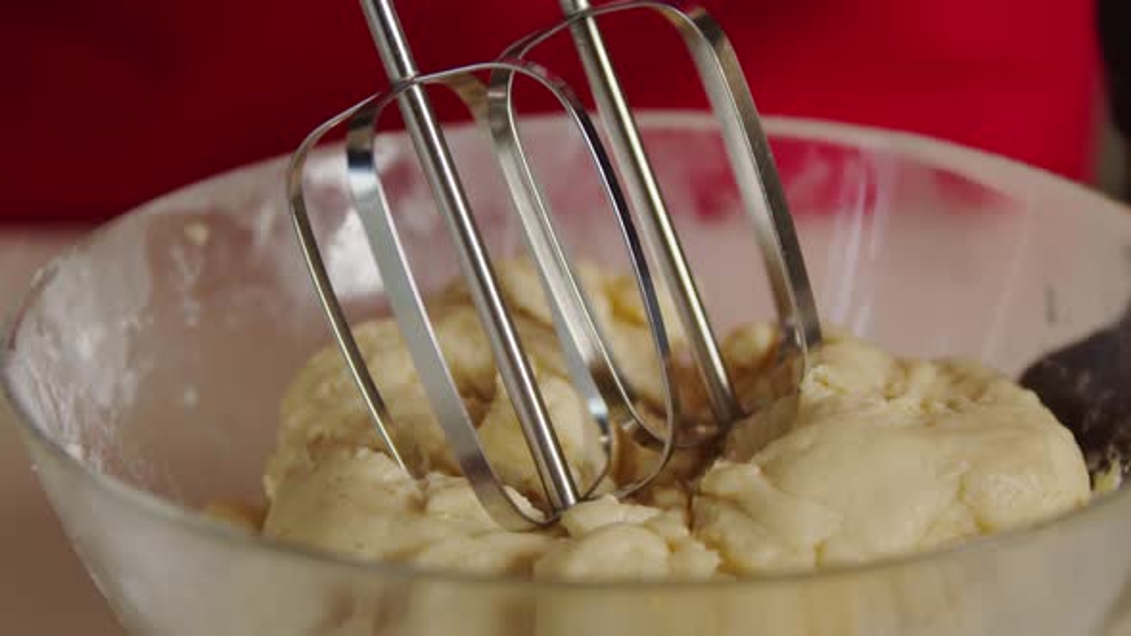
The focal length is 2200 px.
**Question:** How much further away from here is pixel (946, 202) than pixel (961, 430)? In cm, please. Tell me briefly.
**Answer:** Roughly 11.9 centimeters.

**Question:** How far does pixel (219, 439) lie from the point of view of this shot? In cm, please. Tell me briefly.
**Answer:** 53.8 centimeters.

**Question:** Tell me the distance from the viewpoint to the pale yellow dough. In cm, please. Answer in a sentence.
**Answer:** It's roughly 43.4 centimeters from the lens.

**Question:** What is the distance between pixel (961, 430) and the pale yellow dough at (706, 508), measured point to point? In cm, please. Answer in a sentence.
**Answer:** It's about 5.5 centimeters.

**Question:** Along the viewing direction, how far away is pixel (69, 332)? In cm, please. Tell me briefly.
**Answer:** Depth: 50.3 centimeters.

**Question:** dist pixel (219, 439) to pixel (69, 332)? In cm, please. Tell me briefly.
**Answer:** Somewhere around 5.2 centimeters.

